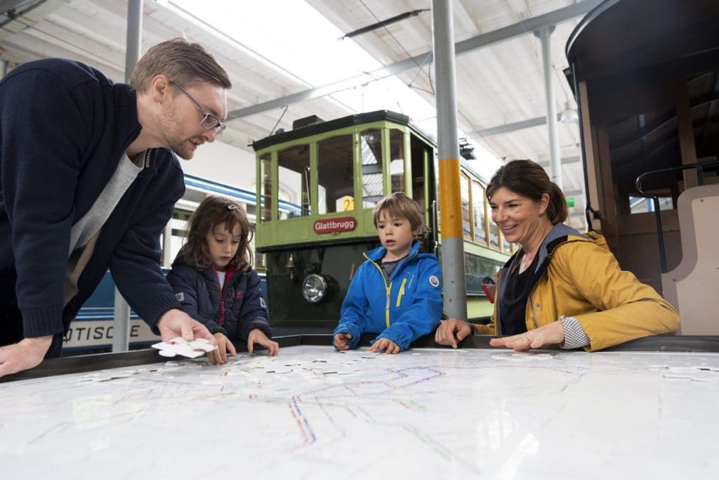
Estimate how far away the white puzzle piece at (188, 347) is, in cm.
111.8
